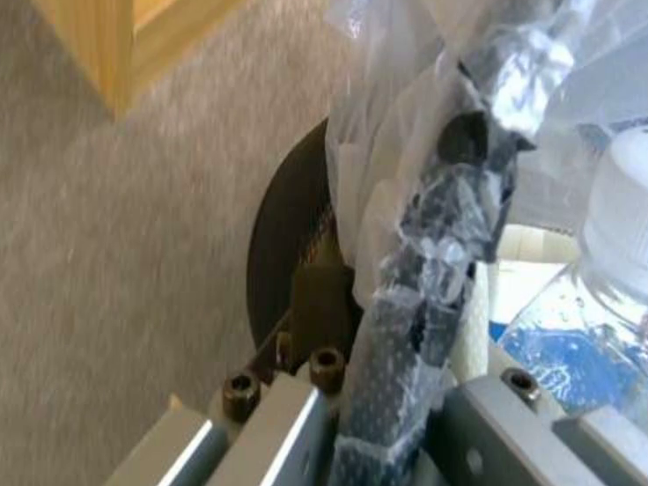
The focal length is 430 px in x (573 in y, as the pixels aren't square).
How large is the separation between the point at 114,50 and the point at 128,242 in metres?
0.123

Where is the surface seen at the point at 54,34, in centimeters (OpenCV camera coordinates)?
(-24.5, -14.2, 38.0)

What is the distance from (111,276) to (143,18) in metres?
0.162

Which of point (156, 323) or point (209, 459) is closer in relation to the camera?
point (209, 459)

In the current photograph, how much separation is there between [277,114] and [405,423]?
418mm

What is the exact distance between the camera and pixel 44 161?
1.170 feet

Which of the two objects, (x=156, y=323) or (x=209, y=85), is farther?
(x=209, y=85)

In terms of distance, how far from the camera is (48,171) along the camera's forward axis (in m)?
0.357

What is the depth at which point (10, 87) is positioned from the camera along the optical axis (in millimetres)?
356

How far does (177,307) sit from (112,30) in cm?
17.8

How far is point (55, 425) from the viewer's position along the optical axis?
0.325m

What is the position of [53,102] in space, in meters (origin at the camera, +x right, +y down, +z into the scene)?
(-0.240, -0.093, 0.369)

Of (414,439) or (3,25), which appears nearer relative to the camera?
(414,439)

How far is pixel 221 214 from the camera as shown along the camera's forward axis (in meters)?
0.416

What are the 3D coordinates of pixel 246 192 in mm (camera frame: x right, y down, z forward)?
(-79, -38, 431)

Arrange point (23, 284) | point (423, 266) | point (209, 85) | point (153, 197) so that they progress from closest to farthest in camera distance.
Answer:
point (423, 266) → point (23, 284) → point (153, 197) → point (209, 85)

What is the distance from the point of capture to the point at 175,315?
1.245 ft

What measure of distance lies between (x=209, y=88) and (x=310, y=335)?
381 mm

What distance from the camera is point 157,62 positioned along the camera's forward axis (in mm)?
387

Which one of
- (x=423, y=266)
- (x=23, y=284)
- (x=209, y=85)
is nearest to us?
(x=423, y=266)

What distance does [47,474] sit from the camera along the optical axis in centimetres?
31.7

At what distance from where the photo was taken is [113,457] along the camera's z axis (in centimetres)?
33.7

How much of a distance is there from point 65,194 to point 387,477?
37.6 centimetres
